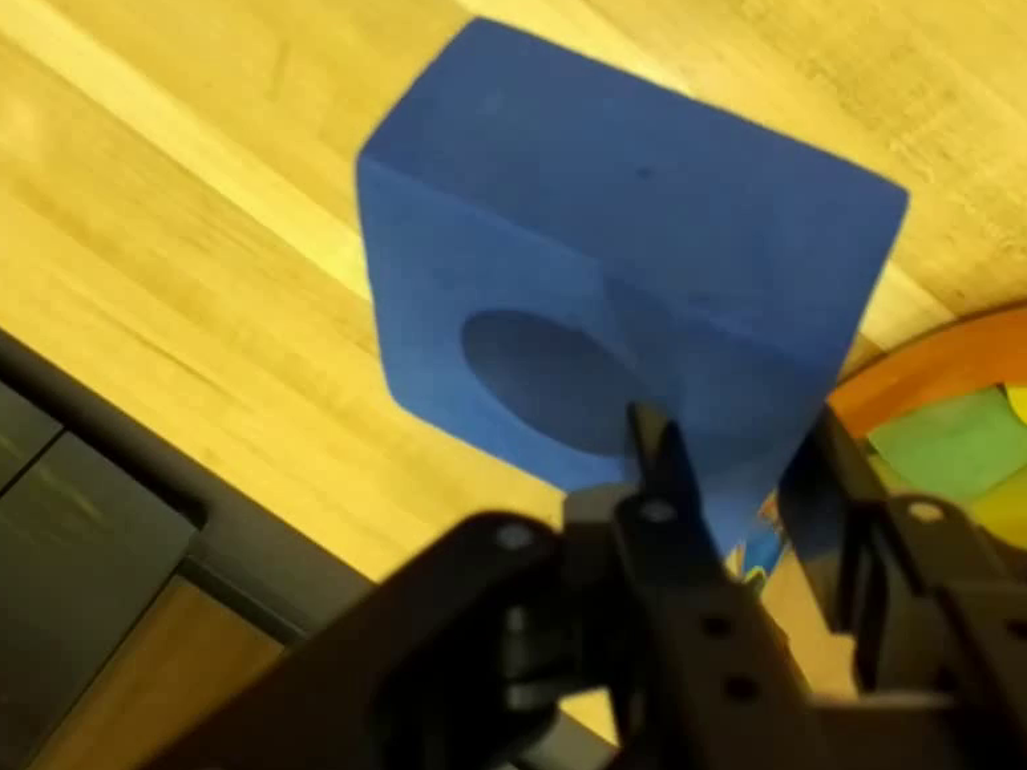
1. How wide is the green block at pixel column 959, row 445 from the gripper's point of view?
Maybe 1.4 in.
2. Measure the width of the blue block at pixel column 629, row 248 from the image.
It's about 3.1 in across.
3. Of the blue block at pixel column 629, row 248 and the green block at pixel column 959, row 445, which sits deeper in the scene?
The green block, I'd say.
